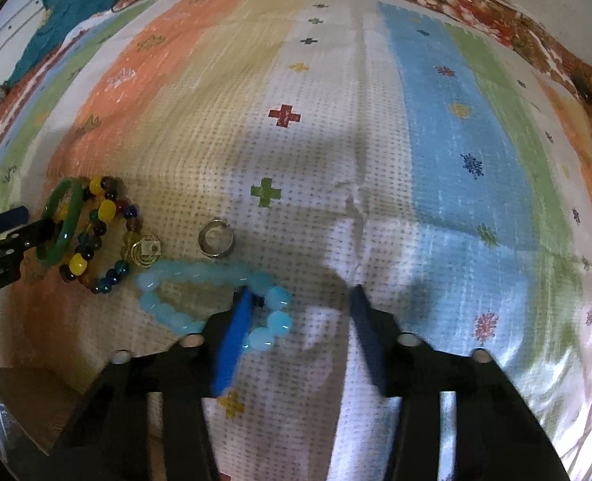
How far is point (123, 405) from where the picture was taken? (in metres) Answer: The camera is 0.047 m from point (123, 405).
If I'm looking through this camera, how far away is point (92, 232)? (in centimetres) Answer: About 13.0 cm.
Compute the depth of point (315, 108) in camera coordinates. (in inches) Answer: 6.0 in, roughly.
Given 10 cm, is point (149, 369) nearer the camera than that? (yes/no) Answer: yes
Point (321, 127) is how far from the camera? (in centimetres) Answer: About 14.8 cm.
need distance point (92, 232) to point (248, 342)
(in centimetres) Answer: 12.8 cm
